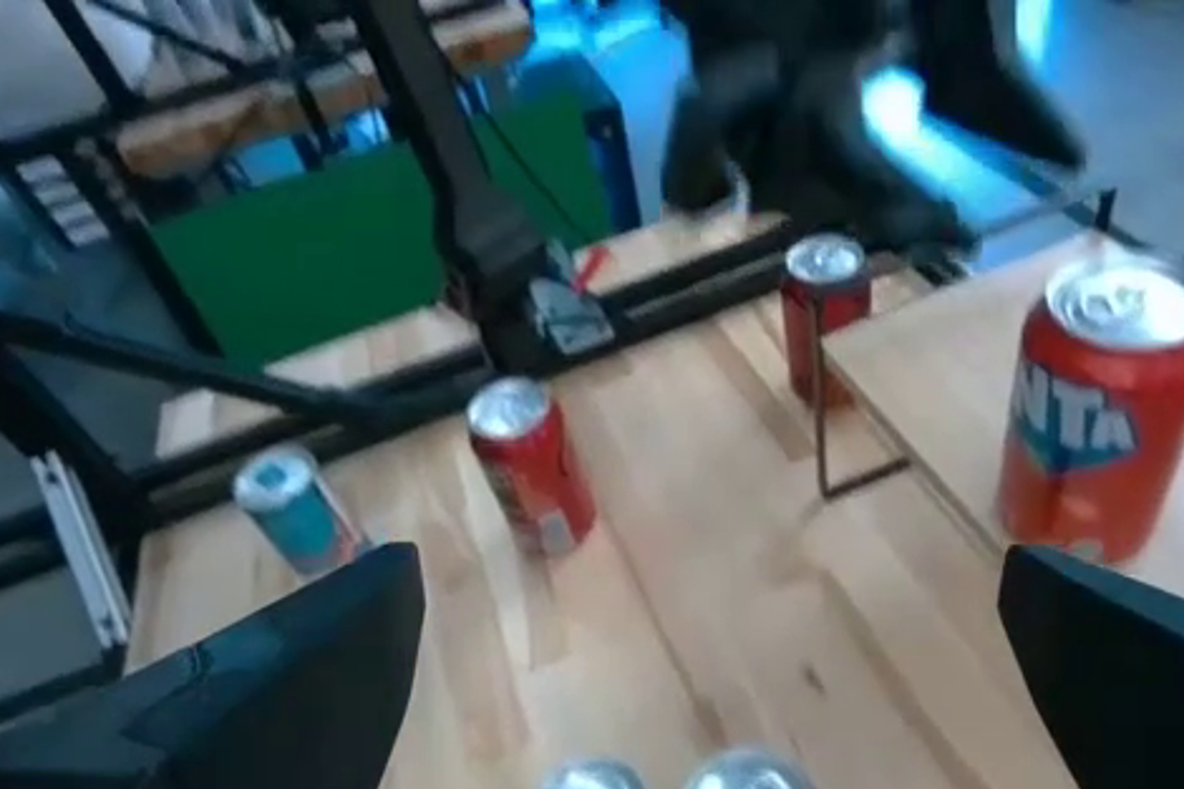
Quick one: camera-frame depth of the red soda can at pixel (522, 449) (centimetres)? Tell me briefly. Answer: Somewhere near 52.4 cm.
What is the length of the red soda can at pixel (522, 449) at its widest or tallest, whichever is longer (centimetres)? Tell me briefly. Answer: 13.1 cm, roughly.
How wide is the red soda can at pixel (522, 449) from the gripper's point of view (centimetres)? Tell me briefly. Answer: Approximately 6.0 cm.
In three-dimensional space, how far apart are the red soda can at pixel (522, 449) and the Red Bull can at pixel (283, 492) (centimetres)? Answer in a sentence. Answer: My estimate is 14.8 cm.
